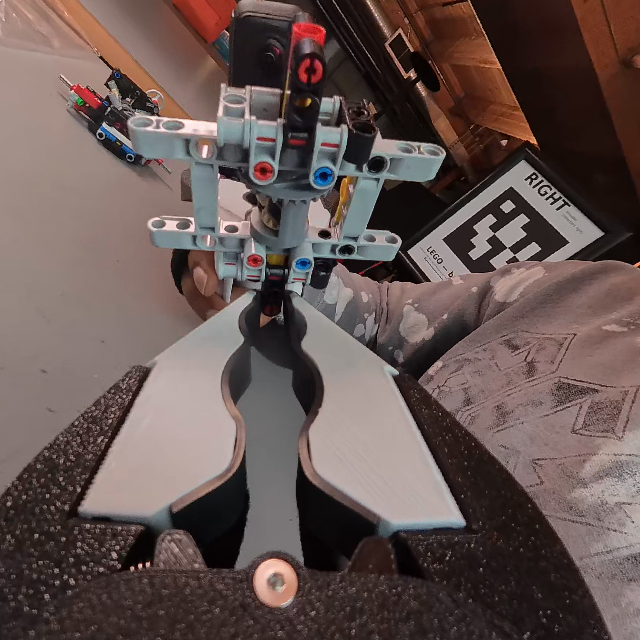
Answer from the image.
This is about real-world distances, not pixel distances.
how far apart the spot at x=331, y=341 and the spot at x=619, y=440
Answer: 0.237 metres.
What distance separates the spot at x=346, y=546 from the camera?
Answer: 0.071 metres.
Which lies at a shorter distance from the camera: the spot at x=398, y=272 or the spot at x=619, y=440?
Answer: The spot at x=619, y=440.
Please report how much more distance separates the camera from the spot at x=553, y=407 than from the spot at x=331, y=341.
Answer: 0.179 metres.
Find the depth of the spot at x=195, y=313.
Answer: 0.315 metres.
